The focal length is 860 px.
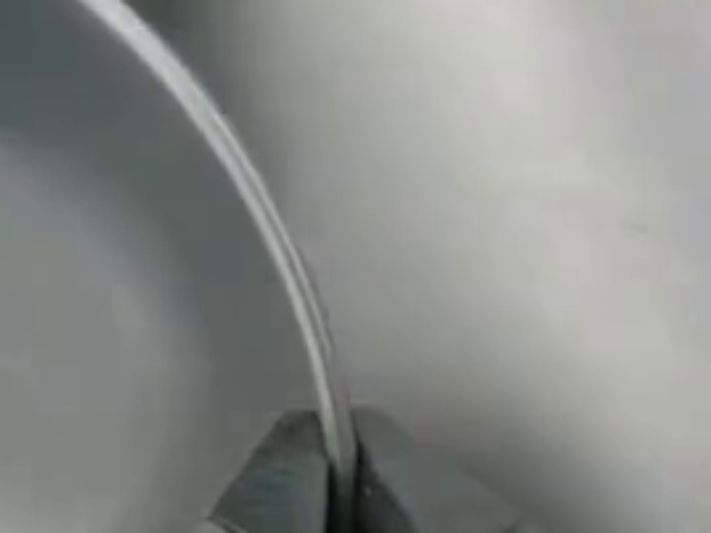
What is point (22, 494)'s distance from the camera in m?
0.149

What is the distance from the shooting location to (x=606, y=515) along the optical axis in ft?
0.739

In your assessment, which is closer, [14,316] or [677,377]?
[14,316]

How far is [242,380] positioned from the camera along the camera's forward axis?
13.3 cm

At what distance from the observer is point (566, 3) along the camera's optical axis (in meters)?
0.287

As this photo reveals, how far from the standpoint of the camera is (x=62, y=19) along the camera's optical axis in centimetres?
11.5

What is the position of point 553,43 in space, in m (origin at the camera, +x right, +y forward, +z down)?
(0.061, 0.283, -0.070)

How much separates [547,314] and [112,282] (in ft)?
0.471

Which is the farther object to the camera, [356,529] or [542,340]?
[542,340]

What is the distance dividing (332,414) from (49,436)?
0.253 feet

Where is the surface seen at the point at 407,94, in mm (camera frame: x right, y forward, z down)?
(16, 298, -58)

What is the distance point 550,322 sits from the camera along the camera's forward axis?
250 mm

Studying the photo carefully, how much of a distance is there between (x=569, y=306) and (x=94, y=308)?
0.147 meters

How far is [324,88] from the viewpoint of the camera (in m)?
0.314

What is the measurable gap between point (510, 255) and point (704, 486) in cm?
8.1

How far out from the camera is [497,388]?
248mm

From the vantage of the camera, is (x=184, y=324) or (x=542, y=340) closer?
(x=184, y=324)

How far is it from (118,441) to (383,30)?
208 millimetres

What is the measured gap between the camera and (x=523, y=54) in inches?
11.25

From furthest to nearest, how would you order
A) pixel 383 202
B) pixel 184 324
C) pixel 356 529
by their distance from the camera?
1. pixel 383 202
2. pixel 184 324
3. pixel 356 529

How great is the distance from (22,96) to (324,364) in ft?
0.235

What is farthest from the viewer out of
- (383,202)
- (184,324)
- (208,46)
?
(208,46)

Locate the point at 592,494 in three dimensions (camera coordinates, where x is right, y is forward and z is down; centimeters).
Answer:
(6.0, 22.8, 5.9)
